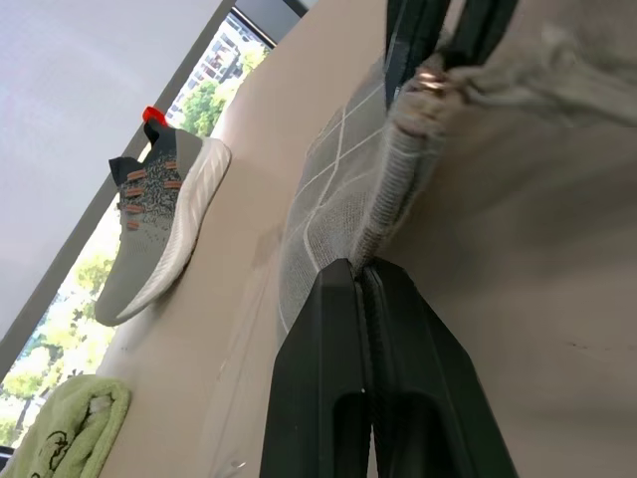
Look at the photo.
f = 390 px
measured depth of the point at <239, 313> ... 24 cm.
the point at <291, 384> vs the point at <141, 196> nearer ... The point at <291, 384>.
lens-to-point at <482, 302> distance ... 10 cm.
lens-to-point at <167, 78> distance ... 78 cm.
estimated depth of the point at <338, 223> ... 11 cm.
3D dist the point at <74, 25> to the point at <291, 384> ... 87 cm.
